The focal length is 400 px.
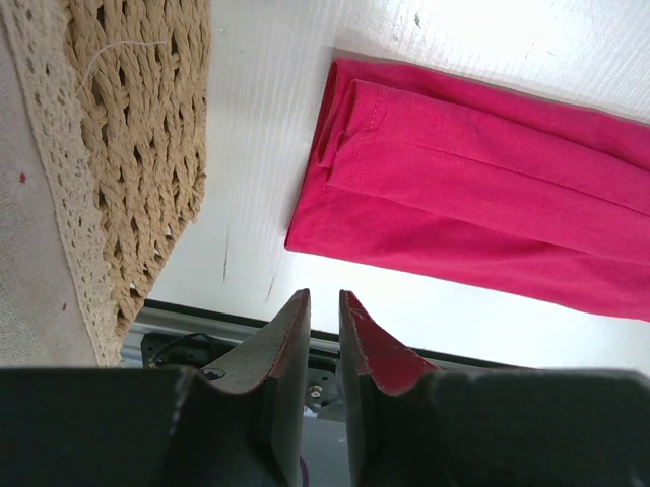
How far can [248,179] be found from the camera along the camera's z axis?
0.907 feet

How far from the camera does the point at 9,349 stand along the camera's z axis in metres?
0.102

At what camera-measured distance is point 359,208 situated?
275 millimetres

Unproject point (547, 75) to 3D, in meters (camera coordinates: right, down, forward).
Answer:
(0.123, -0.097, 0.220)

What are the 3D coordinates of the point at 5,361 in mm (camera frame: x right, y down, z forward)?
(-82, 28, 100)

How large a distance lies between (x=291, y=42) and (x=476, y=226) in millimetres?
169

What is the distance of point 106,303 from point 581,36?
0.261 m

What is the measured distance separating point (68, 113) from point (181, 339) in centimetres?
33.2

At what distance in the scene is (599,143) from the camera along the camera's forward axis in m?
0.240

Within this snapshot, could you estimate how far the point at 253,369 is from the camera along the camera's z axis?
2.95 inches

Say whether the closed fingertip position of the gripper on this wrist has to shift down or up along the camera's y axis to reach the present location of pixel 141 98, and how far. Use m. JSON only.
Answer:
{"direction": "up", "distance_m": 0.074}

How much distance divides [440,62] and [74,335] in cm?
21.7

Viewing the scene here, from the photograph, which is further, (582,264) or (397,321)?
(397,321)

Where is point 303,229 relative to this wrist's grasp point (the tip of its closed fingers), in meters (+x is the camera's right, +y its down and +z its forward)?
(-0.016, -0.031, 0.136)

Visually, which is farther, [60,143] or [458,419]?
[60,143]

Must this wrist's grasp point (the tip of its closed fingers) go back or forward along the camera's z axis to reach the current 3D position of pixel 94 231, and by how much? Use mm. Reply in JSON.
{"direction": "back", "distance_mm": 18}

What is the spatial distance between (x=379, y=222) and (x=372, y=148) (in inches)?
2.51

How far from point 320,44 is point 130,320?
0.176 meters

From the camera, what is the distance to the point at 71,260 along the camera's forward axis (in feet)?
0.394

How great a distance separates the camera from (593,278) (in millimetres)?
304

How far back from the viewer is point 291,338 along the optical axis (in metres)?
0.095

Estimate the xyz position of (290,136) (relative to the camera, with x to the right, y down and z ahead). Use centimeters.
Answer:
(-2.3, -7.2, 25.4)

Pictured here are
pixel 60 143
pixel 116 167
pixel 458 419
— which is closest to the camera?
pixel 458 419

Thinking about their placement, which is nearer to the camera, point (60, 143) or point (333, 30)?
point (60, 143)

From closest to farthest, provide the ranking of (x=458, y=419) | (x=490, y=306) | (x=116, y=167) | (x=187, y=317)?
1. (x=458, y=419)
2. (x=116, y=167)
3. (x=490, y=306)
4. (x=187, y=317)

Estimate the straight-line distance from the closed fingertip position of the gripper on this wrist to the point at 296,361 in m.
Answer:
0.061

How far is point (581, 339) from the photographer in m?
0.374
